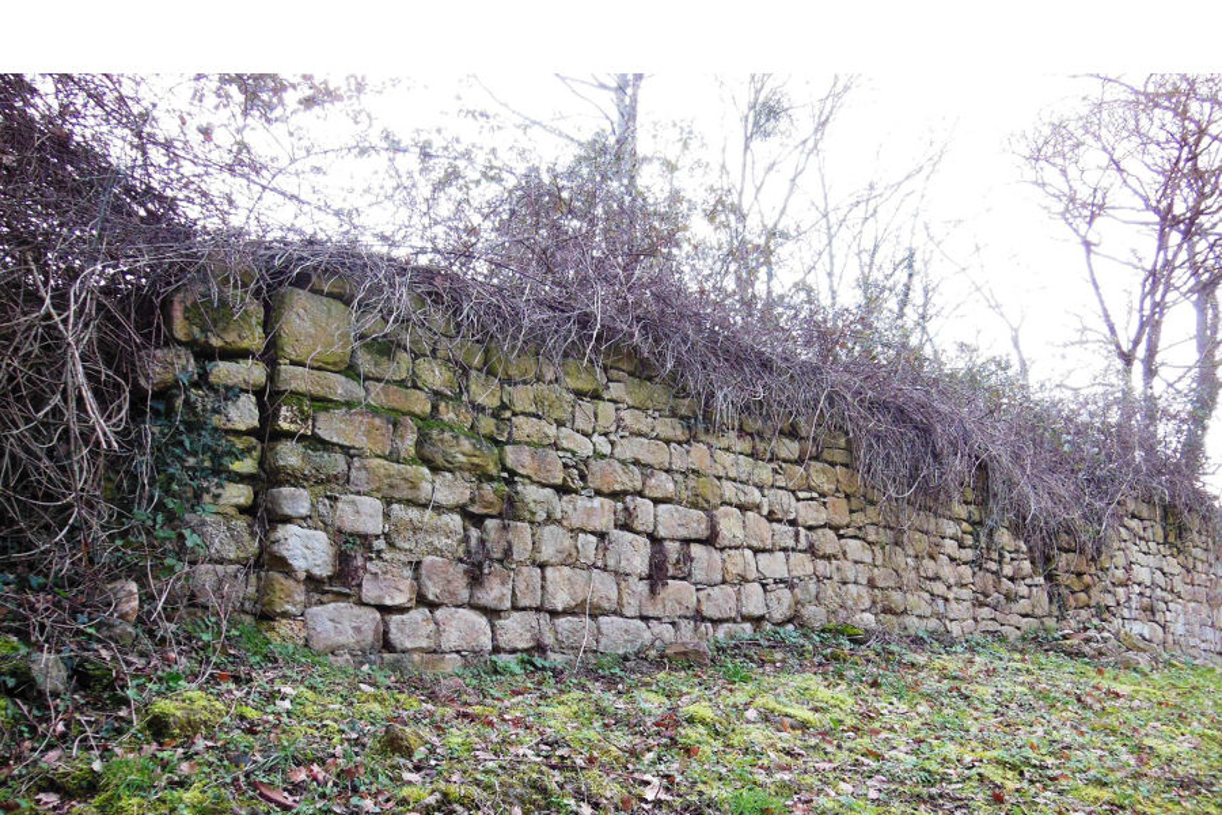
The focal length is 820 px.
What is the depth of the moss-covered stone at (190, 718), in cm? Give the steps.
Edges: (145, 728), (224, 704)
Physical size ≈ 31.3 cm
Size in the image = √((224 − 145)² + (728 − 704)²) = 83 px
Depth = focal length × physical size / size in the image = 820 × 31.3 / 83 = 309.2 cm
